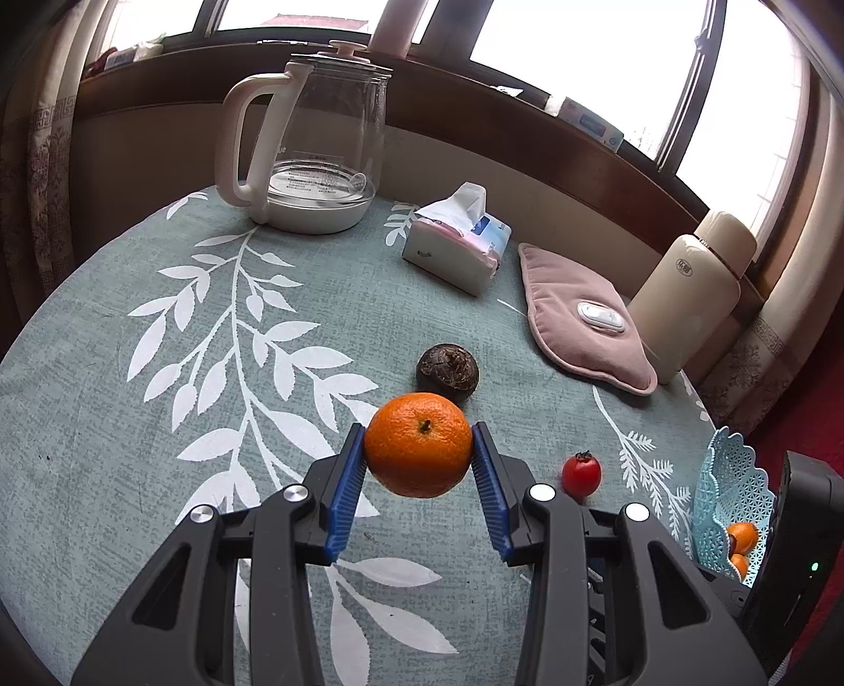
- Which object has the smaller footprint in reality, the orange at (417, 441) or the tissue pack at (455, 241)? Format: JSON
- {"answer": "orange"}
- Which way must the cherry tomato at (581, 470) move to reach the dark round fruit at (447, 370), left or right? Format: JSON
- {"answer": "left"}
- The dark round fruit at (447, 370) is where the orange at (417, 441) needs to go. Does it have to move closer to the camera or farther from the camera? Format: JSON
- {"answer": "farther"}
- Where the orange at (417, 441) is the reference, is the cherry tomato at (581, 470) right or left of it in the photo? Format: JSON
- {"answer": "right"}
